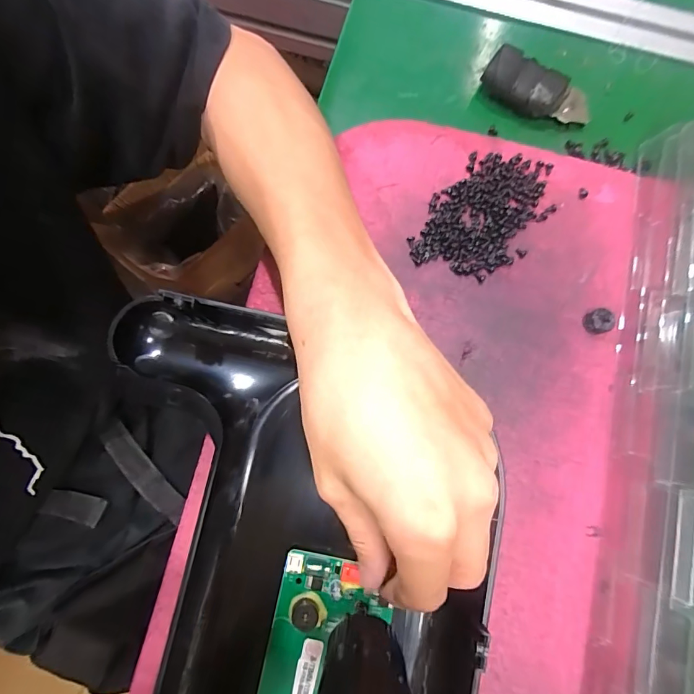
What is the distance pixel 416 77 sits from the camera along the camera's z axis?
28.1 cm

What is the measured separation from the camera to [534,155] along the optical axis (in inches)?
10.26

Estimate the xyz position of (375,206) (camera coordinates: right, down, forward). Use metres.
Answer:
(0.018, -0.088, 0.261)

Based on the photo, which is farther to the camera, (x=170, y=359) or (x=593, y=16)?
(x=593, y=16)

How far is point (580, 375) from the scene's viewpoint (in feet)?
0.81

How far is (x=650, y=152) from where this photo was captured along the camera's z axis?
26.7 centimetres

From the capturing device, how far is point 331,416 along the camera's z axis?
15.7 centimetres

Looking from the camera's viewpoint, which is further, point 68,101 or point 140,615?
point 140,615

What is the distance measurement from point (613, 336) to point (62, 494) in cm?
42.6

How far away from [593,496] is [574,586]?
0.05 meters

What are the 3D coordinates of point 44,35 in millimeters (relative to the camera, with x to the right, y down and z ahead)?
(-138, -142, 190)

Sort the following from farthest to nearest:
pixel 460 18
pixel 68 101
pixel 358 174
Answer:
1. pixel 460 18
2. pixel 358 174
3. pixel 68 101

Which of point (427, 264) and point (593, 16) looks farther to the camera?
point (593, 16)

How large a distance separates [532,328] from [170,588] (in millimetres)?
252

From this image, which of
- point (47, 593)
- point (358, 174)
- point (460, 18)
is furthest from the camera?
point (47, 593)

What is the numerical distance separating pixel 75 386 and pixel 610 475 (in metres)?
0.37

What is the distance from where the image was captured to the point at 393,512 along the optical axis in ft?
0.46

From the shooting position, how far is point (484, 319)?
9.82 inches

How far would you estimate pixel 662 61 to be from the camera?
0.937ft

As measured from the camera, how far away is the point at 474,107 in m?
0.28

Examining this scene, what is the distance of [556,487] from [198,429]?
321mm

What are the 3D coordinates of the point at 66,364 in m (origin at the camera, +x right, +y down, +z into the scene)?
(-0.206, 0.013, 0.306)

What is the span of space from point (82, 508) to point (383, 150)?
0.37m
